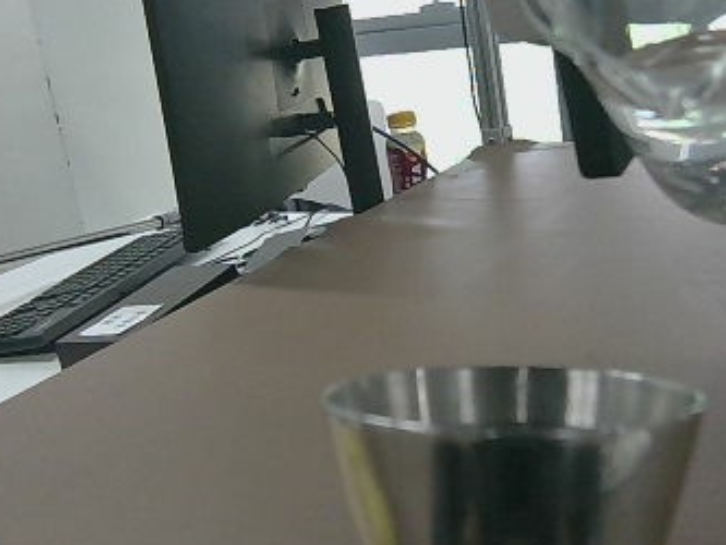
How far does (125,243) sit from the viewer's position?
62.34 inches

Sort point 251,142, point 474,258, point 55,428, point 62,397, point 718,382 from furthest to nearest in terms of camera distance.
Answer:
point 251,142 > point 474,258 > point 62,397 > point 55,428 > point 718,382

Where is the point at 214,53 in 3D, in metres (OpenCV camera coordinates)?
(-0.148, -0.220, 1.020)

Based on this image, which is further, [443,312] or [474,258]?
[474,258]

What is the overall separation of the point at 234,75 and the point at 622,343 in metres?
0.551

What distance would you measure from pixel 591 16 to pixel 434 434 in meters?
0.071

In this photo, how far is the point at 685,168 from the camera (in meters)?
0.149

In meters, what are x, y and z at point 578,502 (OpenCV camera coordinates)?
(0.024, 0.025, 0.111)

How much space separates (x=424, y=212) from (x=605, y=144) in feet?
3.117

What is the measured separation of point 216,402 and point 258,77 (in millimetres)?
506

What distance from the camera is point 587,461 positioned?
0.358 feet

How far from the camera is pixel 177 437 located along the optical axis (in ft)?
2.167

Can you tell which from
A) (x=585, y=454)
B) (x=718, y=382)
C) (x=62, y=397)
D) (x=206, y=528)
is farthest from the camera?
(x=62, y=397)

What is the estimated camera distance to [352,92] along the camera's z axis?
3.823 feet

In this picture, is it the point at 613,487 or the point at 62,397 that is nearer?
the point at 613,487

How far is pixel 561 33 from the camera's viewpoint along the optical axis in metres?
0.151

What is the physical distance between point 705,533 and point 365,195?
787mm

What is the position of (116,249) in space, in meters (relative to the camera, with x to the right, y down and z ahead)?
(-0.368, -0.035, 1.543)

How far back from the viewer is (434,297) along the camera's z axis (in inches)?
33.16

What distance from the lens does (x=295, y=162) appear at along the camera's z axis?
1.196 m

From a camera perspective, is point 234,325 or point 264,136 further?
point 264,136

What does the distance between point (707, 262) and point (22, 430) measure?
535mm

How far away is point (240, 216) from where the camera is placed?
1.061 meters
